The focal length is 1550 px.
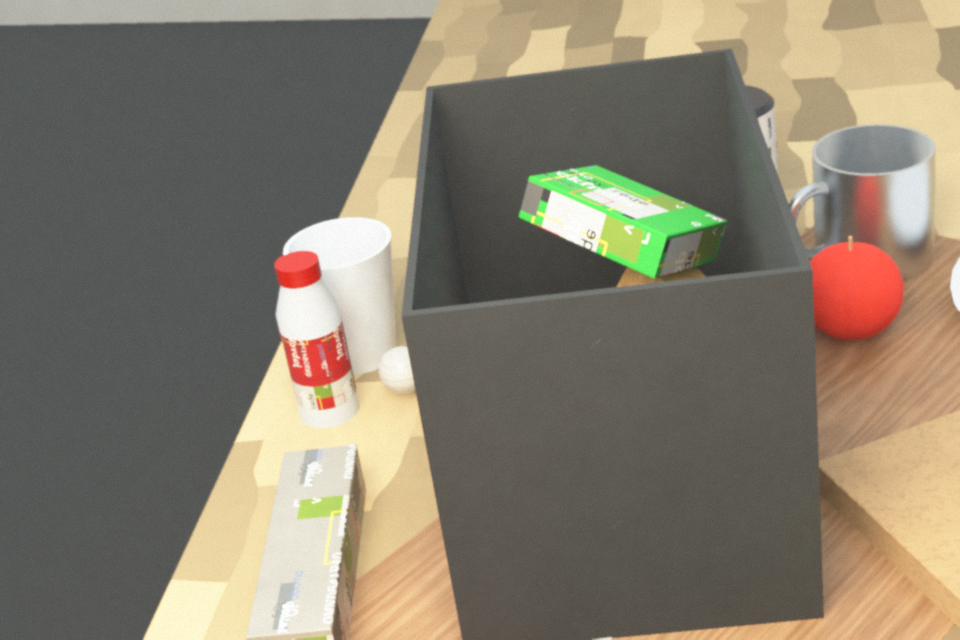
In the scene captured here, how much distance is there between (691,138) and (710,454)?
0.983 ft

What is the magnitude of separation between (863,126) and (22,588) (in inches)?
53.42

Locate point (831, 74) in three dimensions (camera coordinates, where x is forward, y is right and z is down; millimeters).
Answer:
(1502, 341, -238)

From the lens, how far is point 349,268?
1086 mm

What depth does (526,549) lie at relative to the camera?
2.725 ft

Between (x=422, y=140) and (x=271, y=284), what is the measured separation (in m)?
1.800

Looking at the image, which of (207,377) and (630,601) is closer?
(630,601)

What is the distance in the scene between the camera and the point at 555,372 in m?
0.774

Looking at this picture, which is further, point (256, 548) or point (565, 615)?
point (256, 548)

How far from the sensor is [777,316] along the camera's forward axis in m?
0.756

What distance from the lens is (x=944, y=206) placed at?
1241mm

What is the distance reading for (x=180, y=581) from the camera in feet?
3.147

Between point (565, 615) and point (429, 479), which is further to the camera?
point (429, 479)

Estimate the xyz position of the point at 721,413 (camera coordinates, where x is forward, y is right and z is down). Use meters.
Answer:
(0.785, 0.122, 0.047)

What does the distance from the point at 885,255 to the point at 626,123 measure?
207 mm

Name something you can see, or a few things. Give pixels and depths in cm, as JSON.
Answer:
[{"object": "cup", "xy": [356, 283], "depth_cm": 109.5}, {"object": "ball", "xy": [397, 371], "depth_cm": 108.9}]

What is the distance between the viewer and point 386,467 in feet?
3.394

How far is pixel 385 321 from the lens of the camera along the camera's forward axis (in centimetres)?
113.1
